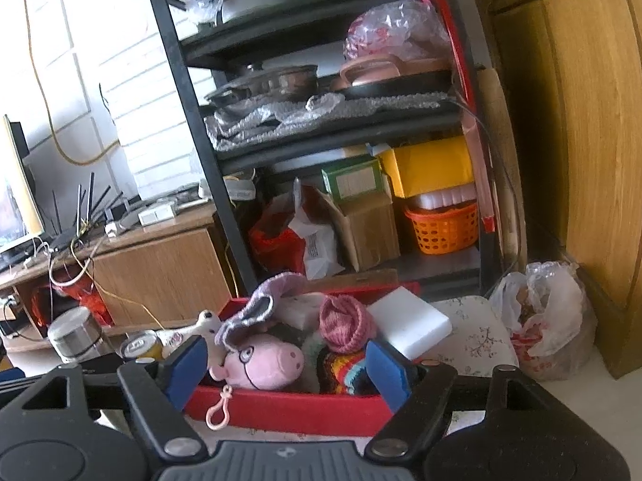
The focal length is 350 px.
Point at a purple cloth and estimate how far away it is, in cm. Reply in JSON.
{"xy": [255, 304], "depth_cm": 33.7}
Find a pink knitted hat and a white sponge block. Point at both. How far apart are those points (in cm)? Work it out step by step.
Pink knitted hat: pixel (347, 323), depth ~ 33.1 cm
White sponge block: pixel (409, 321), depth ~ 33.7 cm
Gap across the image ~ 6.5 cm
Depth gap = 33.7 - 33.1 = 0.6 cm
Distance = sqrt(gap across the image**2 + depth gap**2) = sqrt(6.5**2 + 0.6**2) = 6.5 cm
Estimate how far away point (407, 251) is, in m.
0.881
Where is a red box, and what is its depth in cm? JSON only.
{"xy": [293, 410], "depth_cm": 33.0}
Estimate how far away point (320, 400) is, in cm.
30.8
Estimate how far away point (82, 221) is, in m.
0.998
